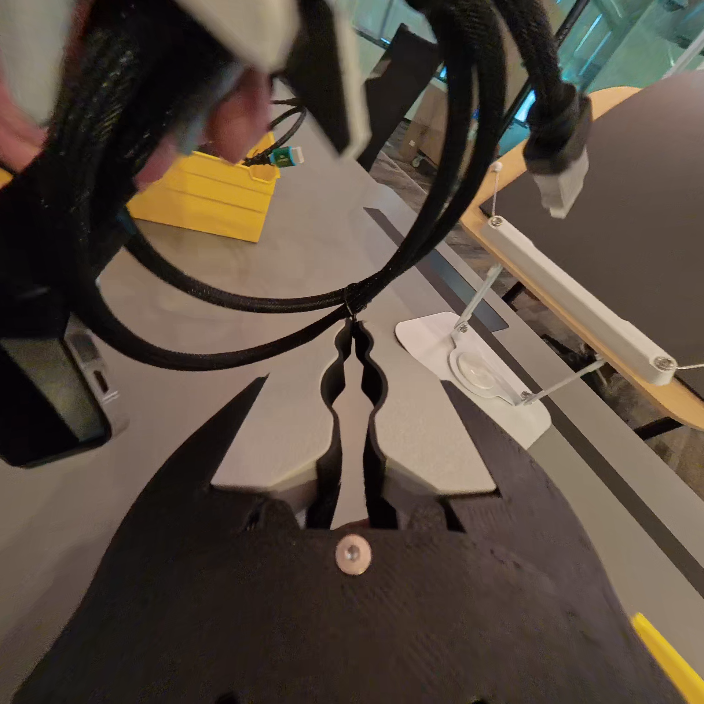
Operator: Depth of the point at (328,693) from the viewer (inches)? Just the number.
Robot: 1.4
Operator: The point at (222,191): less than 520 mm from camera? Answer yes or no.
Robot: yes
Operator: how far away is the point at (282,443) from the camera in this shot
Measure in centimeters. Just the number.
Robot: 7.3
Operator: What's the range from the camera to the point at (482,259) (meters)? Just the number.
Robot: 2.698
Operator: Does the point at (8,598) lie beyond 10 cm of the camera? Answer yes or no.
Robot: yes
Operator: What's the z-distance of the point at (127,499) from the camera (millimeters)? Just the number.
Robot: 198
